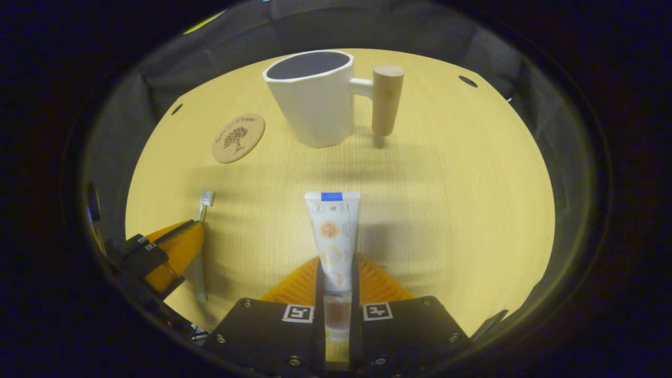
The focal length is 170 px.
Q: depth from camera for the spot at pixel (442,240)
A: Approximately 13.9 cm
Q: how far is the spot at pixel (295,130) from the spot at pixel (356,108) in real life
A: Approximately 9.4 cm
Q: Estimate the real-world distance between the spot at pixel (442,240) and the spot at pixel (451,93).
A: Approximately 28.9 cm
